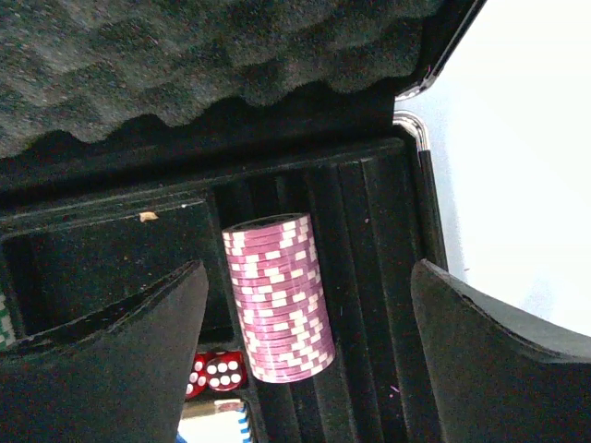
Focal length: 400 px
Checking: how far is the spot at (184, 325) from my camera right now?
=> ~12.2 centimeters
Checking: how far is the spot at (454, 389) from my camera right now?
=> ~10.0 centimeters
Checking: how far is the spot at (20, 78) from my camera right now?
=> ~12.1 centimeters
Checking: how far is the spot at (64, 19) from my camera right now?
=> ~10.0 centimeters
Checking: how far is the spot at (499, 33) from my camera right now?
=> ~20.0 centimeters
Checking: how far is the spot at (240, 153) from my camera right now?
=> ~16.8 centimeters
